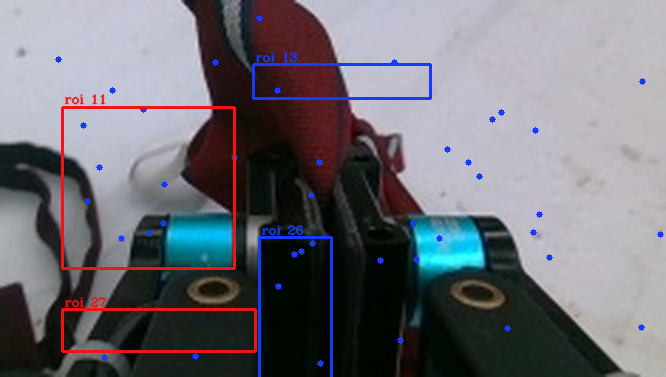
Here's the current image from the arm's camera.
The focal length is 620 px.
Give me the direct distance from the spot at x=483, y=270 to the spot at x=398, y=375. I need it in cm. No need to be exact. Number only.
2
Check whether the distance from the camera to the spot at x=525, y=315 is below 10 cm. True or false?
true
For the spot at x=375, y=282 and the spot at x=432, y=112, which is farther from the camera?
spot at x=432, y=112
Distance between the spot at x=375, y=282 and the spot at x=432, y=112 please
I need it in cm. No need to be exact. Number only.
22
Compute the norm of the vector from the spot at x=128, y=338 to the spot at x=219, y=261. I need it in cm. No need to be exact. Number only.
2
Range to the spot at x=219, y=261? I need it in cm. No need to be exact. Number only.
8
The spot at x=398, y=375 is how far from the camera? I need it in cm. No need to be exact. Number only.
9
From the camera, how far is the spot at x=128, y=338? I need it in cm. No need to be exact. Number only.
7
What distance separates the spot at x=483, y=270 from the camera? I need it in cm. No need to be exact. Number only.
8
